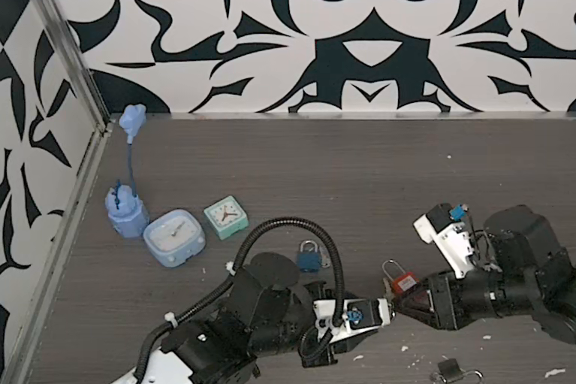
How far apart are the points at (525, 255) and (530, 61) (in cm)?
70.8
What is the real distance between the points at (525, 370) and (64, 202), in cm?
92.3
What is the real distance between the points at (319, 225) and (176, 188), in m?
0.625
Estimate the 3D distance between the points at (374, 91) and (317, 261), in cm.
42.3
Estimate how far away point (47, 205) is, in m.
1.077
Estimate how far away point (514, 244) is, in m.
0.604
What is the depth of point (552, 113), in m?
1.293
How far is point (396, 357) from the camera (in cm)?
90.6
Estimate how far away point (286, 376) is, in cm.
88.6
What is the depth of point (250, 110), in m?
1.270
